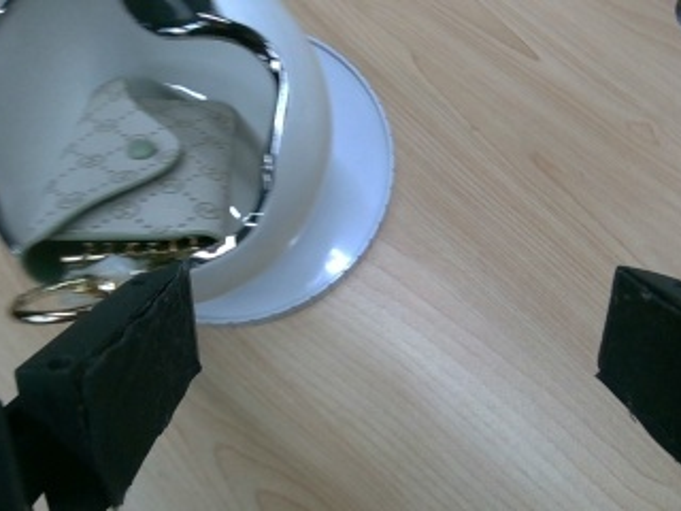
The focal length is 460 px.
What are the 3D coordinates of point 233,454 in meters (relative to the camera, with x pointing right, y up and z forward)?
(-0.050, -0.093, 0.218)

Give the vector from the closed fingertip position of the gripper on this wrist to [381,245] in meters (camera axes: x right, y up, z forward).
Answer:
(0.009, 0.011, 0.131)

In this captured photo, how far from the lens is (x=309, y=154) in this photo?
0.16 meters

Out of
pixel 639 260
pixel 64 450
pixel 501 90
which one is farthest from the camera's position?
pixel 501 90

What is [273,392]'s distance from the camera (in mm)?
225

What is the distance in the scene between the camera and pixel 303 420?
0.22 metres

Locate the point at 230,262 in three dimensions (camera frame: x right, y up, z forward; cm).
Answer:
(-3.6, -0.2, 15.4)

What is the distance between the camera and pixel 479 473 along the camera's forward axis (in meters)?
0.21

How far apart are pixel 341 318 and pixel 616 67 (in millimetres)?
226

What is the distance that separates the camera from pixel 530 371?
0.23m

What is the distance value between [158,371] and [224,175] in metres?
0.12

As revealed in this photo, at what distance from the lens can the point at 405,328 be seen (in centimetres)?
23.2

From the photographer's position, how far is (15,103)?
0.624 ft

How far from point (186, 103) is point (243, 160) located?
0.151ft

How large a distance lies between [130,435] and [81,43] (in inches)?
7.78

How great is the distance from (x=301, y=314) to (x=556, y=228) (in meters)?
0.14

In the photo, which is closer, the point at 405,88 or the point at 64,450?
the point at 64,450

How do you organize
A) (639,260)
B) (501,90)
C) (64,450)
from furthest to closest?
1. (501,90)
2. (639,260)
3. (64,450)

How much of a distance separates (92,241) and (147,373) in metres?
0.10

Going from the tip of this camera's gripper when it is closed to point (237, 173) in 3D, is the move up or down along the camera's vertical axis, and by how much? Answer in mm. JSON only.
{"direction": "up", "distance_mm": 41}

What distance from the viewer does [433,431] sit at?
220mm

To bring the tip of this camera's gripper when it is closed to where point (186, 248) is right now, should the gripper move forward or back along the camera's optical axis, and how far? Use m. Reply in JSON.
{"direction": "forward", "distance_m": 0.047}

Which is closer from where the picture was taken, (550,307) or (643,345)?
(643,345)

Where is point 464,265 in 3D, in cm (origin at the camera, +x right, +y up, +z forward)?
(6.5, -0.5, 24.0)

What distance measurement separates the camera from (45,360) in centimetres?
6.2

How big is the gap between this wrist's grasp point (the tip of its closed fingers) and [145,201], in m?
0.10

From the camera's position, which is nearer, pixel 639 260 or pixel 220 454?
pixel 220 454
